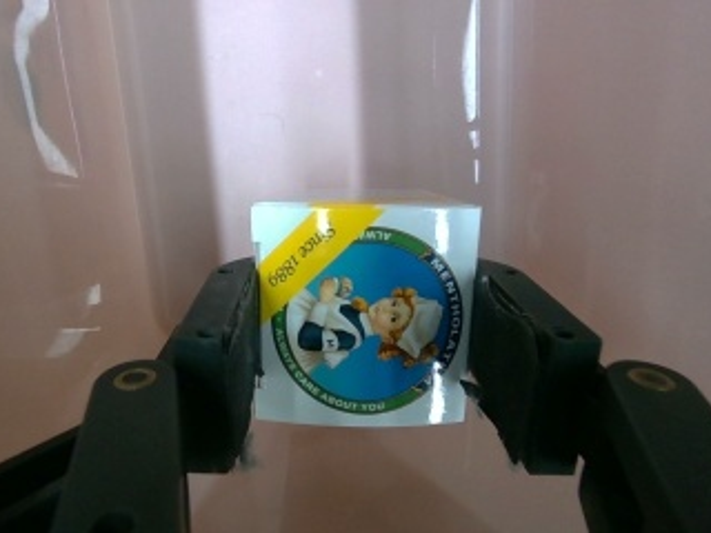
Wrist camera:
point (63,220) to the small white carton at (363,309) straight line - 14 cm.
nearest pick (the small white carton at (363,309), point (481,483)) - The small white carton at (363,309).
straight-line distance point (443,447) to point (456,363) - 14 cm.
